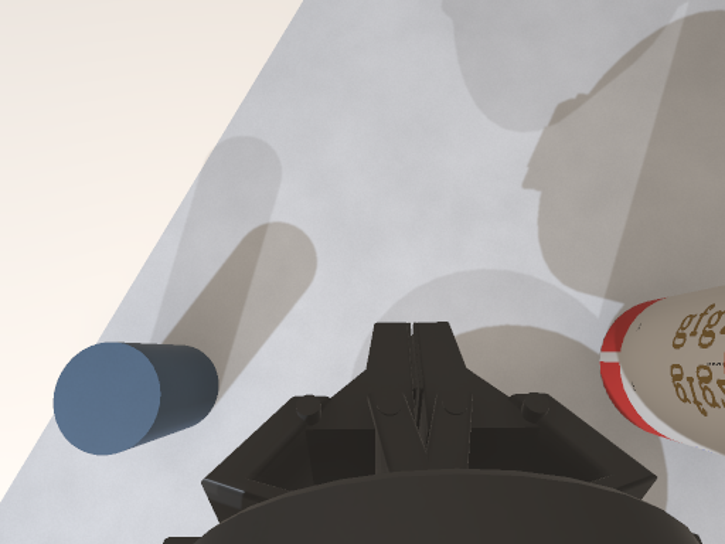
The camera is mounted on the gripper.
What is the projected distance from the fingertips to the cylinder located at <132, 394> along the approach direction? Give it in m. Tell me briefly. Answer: Around 0.017 meters to go.
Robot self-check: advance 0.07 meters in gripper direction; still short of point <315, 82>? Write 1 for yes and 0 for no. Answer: 1
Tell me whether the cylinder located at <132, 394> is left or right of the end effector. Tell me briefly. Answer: Left!
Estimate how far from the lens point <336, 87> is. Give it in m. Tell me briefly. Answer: It's roughly 0.232 meters from the lens.
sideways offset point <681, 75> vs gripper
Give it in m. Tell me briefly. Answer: 0.128 meters right to line up with point <681, 75>.
